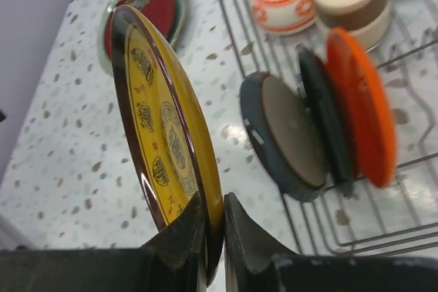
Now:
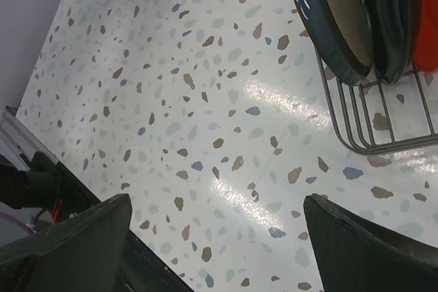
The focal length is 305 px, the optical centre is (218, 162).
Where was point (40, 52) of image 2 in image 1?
[16, 143]
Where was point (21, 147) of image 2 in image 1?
[1, 240]
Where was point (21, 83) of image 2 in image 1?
out of view
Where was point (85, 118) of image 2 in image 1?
[67, 211]
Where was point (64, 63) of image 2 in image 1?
[42, 155]
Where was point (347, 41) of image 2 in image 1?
[303, 174]
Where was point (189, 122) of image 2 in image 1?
hidden
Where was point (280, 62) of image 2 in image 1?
[248, 161]
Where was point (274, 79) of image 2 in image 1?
[244, 176]
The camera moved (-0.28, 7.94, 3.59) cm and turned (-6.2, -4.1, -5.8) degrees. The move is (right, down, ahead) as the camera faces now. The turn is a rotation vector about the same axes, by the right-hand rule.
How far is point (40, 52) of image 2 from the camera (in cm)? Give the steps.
Match in image 1: (16, 143)
Lens distortion: small
With the camera's turn undone = (16, 143) rotated by (6.2, 4.1, 5.8) degrees = (48, 92)
Disparity in y = 92 − 52 = 40 px
Pixels from centre = 92 − 162 = -70 px
Depth = (focal length × move down − pixels from centre × move ahead) ÷ disparity = (305 × 7.94 − (-70) × 3.59) ÷ 40 = (2421.7 − (-251.3)) ÷ 40 = 2673 ÷ 40 = 66.8 cm
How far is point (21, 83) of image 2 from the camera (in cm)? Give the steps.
Match in image 1: out of view, so can't triangulate
Estimated depth ≈ 69.1 cm
